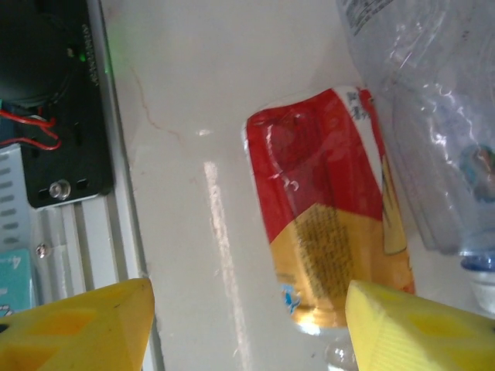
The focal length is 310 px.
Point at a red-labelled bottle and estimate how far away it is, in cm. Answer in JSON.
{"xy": [329, 216], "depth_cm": 11.2}
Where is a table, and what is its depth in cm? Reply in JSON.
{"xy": [193, 93], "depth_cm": 19.3}
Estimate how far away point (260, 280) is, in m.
0.179
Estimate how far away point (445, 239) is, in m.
0.118
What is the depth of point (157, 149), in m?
0.200
